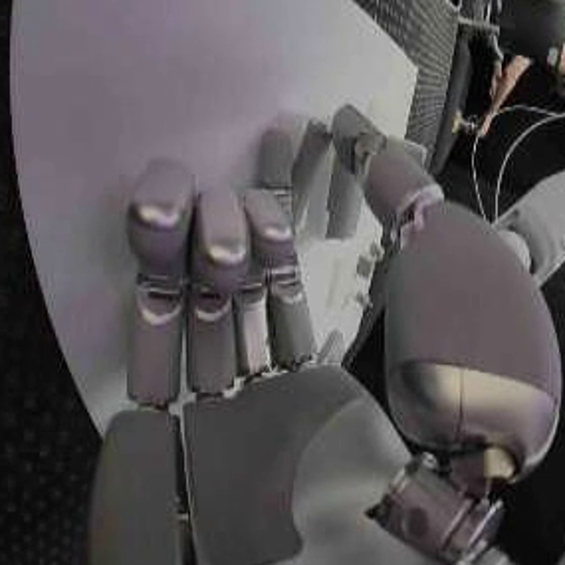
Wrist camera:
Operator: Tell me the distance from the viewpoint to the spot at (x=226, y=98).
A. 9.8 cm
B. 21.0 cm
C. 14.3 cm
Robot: A.
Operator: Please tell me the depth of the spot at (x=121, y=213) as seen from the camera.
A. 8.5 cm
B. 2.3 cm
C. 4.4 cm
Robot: A.
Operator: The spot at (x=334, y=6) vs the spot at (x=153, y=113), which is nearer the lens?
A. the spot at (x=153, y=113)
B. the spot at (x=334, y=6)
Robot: A.
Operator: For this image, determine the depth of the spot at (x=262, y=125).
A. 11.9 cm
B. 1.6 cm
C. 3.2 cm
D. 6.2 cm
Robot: A.
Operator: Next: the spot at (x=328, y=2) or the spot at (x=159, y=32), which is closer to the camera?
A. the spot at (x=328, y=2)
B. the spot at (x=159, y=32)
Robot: B.
